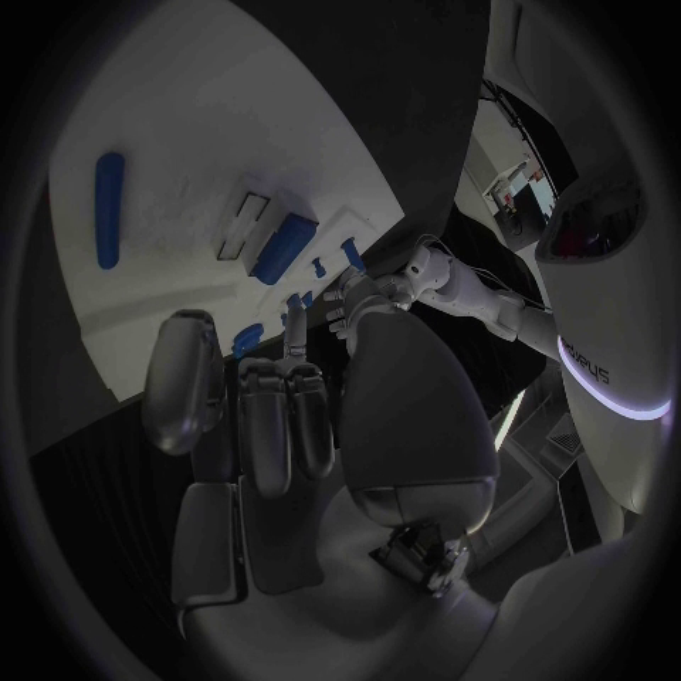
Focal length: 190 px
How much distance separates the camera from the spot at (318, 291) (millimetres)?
Somewhere near 378 millimetres.
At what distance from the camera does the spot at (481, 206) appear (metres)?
About 1.062 metres from the camera.
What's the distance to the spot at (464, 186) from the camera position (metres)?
1.067 metres or so.
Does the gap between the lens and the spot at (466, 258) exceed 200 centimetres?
no
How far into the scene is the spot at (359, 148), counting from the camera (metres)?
That's 0.122 metres.
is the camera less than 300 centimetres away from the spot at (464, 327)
yes
